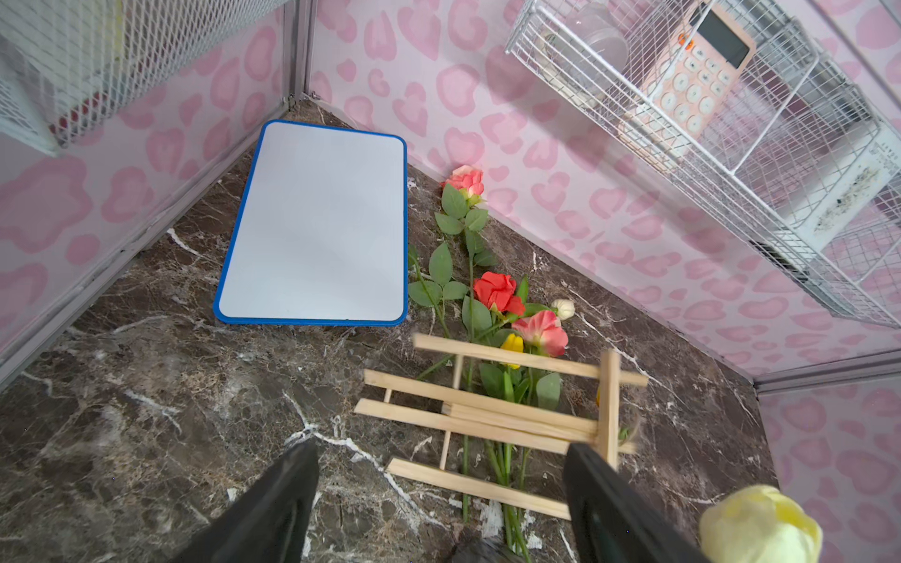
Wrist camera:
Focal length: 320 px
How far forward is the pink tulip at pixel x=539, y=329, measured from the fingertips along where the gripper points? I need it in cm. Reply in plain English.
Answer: The approach-axis offset between the TCP and the pink tulip at pixel x=539, y=329 is 33.1cm.
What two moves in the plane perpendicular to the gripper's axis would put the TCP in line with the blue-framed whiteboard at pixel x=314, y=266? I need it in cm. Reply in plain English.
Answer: The sideways and vertical offset from the gripper's axis to the blue-framed whiteboard at pixel x=314, y=266 is 15.2cm to the left and 7.1cm down.
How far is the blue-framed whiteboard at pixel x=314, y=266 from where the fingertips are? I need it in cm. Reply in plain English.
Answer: The distance separating the blue-framed whiteboard at pixel x=314, y=266 from the fingertips is 33.2cm.
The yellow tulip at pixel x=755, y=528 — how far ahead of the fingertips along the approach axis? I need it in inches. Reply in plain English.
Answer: In the pointing direction, the distance still to close between the jaws and the yellow tulip at pixel x=755, y=528 is 0.5in.
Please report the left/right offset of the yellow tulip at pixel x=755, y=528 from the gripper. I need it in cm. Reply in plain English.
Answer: To be in line with the yellow tulip at pixel x=755, y=528, the fingertips should slide 13.3cm to the right.
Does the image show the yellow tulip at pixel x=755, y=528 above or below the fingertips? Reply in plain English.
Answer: In the image, the yellow tulip at pixel x=755, y=528 is below the fingertips.
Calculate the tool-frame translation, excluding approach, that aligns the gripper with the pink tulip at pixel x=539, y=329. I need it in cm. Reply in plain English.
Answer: The alignment correction needed for the pink tulip at pixel x=539, y=329 in the end effector's frame is 15.0cm to the right and 18.9cm down.
